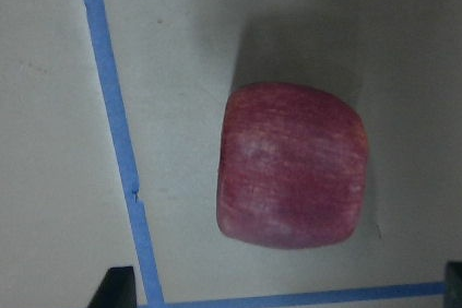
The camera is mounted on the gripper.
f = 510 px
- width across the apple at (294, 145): 6.2 cm
